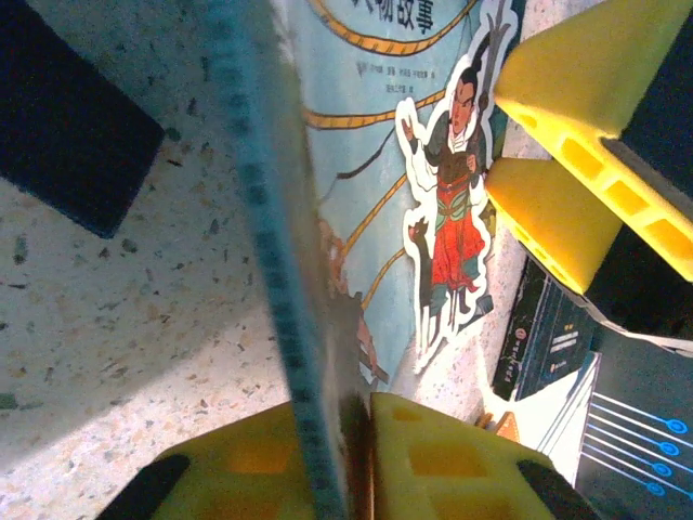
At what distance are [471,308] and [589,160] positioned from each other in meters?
0.126

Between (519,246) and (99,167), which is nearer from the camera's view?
(99,167)

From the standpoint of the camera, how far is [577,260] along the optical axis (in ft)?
0.556

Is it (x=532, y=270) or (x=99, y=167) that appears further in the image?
(x=532, y=270)

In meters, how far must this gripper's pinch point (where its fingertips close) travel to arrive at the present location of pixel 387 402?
0.014

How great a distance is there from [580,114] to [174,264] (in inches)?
3.49

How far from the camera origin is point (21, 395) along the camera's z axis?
0.254ft

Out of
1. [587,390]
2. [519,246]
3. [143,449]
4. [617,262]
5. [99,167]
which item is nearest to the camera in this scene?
[99,167]

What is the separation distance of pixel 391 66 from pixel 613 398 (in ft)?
1.783

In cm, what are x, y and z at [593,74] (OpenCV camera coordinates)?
(4.8, -3.6, 8.1)

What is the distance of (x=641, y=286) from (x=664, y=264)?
0.44 inches

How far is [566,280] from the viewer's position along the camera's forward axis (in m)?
0.174

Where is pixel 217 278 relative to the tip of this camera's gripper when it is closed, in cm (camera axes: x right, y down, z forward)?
(-3.2, -3.0, 0.8)

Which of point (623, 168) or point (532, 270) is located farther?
point (532, 270)

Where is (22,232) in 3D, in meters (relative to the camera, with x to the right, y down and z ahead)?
(-0.056, -0.005, 0.072)

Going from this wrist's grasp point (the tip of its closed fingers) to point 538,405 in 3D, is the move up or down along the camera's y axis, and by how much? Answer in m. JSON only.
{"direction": "down", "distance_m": 0.088}

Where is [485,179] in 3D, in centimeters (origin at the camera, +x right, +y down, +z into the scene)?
(6.0, -3.5, 18.1)

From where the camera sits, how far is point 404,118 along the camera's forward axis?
0.126 metres

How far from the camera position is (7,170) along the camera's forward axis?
62 millimetres

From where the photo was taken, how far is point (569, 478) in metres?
0.555

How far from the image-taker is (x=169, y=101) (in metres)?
0.083

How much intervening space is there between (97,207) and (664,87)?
0.331ft

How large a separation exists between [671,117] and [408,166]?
0.073m

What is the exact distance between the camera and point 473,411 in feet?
0.805

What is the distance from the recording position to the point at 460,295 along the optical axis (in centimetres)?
19.2

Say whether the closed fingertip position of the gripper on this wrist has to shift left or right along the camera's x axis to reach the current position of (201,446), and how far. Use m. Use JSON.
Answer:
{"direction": "left", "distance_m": 0.024}

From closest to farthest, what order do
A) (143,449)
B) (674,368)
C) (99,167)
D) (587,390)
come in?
(99,167)
(143,449)
(674,368)
(587,390)
